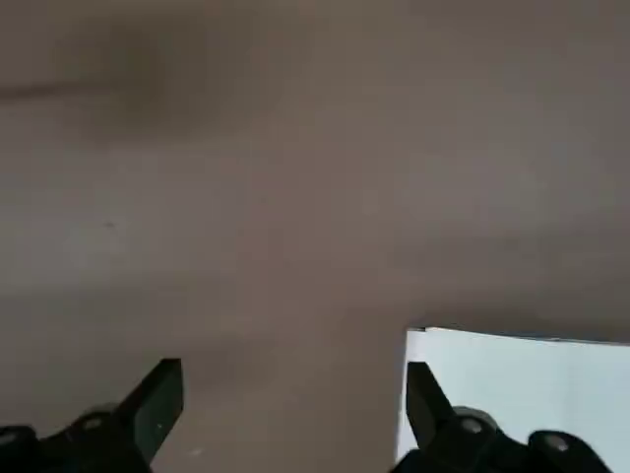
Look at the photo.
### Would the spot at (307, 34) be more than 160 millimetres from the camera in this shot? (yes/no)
Yes

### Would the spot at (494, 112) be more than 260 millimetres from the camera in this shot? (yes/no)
Yes

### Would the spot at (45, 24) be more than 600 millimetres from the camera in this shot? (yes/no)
No

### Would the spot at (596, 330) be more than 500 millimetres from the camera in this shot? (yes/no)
No

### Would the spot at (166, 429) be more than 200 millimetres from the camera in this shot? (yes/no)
No

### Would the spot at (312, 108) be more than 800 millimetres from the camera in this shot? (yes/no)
No

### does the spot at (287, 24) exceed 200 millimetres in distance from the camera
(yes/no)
Yes

